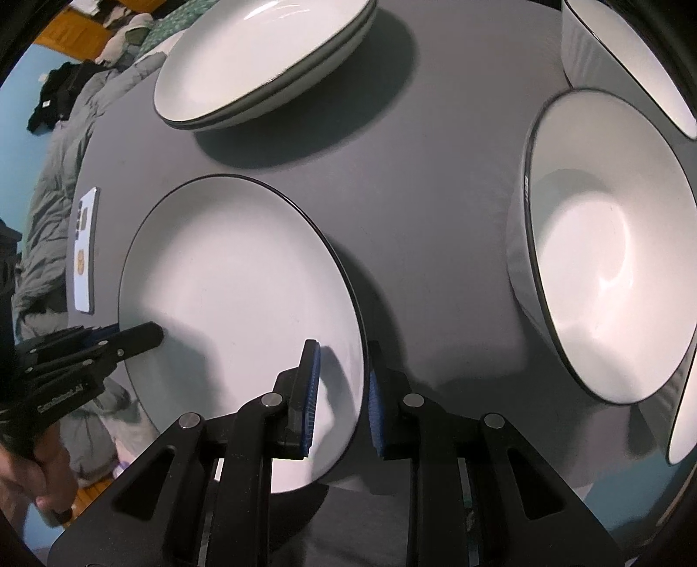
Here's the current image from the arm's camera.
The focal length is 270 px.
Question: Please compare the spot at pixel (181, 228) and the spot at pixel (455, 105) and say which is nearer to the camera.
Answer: The spot at pixel (455, 105)

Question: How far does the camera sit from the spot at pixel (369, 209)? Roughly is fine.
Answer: 0.12 m

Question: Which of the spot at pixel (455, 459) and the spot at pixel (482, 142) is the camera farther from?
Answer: The spot at pixel (482, 142)

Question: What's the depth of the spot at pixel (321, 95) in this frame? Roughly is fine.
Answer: 0.13 m

